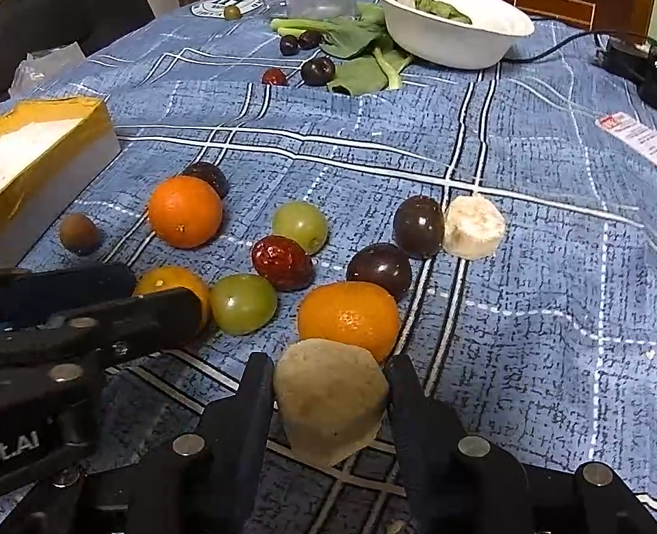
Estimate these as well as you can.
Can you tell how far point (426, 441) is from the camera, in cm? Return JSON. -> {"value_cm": 8.2}
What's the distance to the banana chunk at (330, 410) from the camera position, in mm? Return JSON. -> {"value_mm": 107}
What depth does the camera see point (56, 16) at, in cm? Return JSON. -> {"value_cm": 87.1}
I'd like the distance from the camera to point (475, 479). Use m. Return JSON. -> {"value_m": 0.069}
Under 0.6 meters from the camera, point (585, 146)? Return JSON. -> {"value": true}
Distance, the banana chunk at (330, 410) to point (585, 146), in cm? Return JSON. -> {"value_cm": 25.2}
